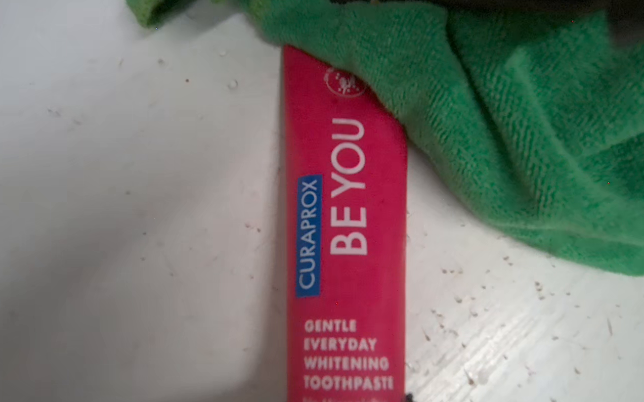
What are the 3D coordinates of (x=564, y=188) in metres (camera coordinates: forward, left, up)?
(0.083, -0.062, 0.003)

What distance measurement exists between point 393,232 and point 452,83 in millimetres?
40

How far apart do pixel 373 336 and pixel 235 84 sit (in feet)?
0.279

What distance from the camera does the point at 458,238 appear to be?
106 mm

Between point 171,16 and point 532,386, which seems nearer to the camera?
point 532,386

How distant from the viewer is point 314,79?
10.5 centimetres

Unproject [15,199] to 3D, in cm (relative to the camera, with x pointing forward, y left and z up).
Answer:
(10.6, 9.0, 0.0)

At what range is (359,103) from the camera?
101 mm

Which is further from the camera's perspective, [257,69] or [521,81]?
[257,69]

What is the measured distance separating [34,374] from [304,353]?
0.076 m

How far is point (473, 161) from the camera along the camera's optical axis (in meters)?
0.092

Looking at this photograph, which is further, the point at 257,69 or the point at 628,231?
the point at 257,69

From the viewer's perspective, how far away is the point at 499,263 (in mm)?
105

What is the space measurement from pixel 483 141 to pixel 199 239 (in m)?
0.086

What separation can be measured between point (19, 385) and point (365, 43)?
12.9 centimetres

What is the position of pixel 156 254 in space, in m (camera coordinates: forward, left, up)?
(0.103, 0.049, -0.015)

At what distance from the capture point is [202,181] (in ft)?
0.354

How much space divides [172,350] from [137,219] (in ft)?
0.123

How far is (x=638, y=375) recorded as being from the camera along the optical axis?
9.9 centimetres

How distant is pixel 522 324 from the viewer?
101 millimetres

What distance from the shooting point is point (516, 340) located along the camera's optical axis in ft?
0.329
